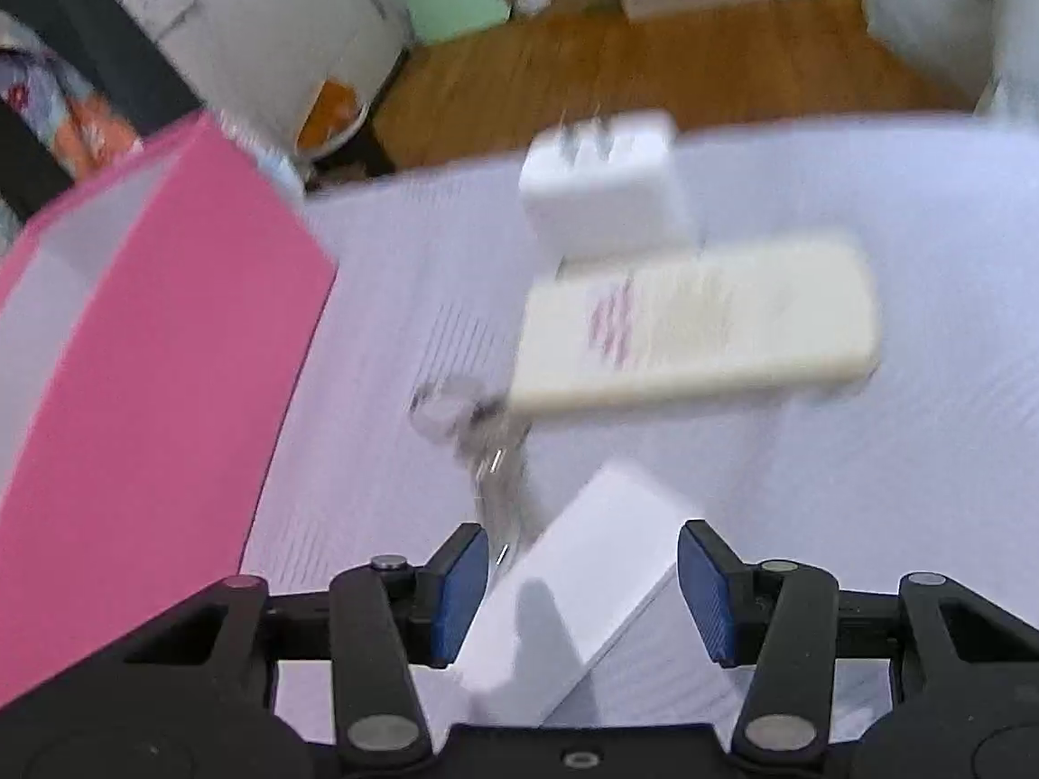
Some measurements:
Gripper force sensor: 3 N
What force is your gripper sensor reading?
My gripper force sensor reads 3 N.
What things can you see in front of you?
I can see a white plug, a cream rounded block, a small clear and grey item, a flat white rectangle and something pink and boxy.
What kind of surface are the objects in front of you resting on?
A pale, lavender-white surface with fine lines.
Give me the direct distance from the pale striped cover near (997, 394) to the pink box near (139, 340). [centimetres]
approx. 29.6 centimeters
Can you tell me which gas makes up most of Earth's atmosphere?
Nitrogen.
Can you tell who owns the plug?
No, I can't tell from a photo.
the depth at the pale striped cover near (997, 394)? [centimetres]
approx. 18.1 centimeters
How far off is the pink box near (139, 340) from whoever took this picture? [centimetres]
approx. 21.2 centimeters
